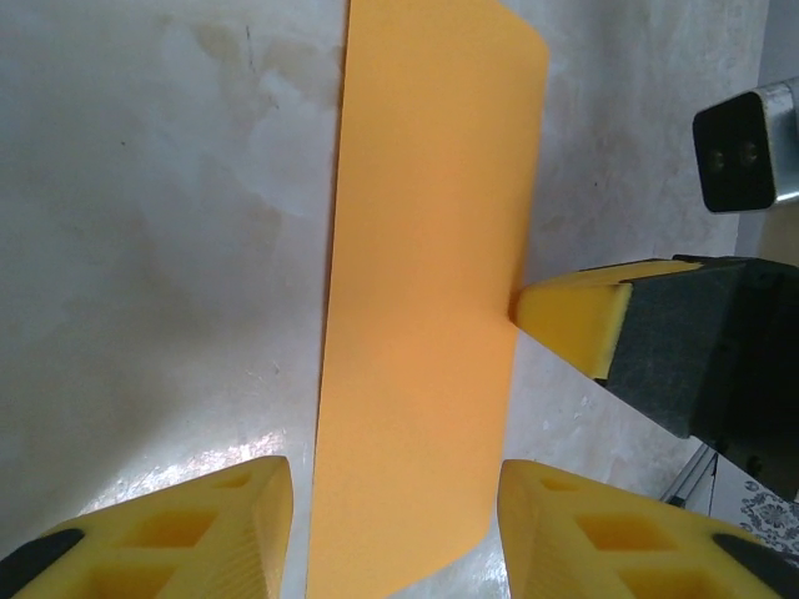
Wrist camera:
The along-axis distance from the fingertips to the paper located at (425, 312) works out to 7.5 cm.
